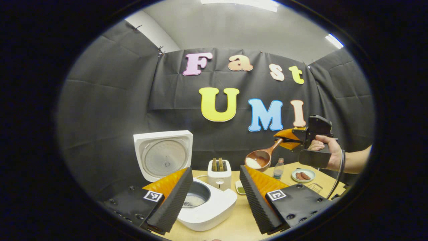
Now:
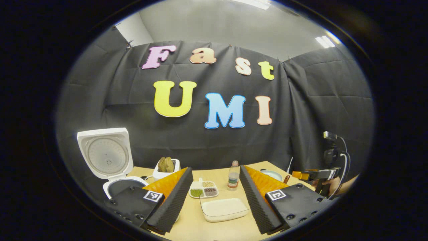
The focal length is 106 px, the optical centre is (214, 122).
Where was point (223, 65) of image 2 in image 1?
[259, 72]
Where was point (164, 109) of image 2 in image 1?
[211, 114]
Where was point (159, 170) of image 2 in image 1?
[213, 170]
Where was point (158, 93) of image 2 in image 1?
[205, 99]
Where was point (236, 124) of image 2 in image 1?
[275, 127]
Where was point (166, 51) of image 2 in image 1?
[204, 58]
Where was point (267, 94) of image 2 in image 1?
[300, 98]
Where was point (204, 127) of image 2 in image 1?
[248, 131]
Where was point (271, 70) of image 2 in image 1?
[300, 74]
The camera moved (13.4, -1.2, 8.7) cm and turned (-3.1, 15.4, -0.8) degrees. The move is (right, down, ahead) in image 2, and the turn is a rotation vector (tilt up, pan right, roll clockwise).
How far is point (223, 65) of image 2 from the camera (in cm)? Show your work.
Same point in image 1: (259, 72)
Lens distortion: too large to triangulate
Depth by eye: about 87.1 cm
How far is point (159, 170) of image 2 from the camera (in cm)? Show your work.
Same point in image 1: (213, 170)
Lens distortion: too large to triangulate
Depth by eye: about 48.3 cm
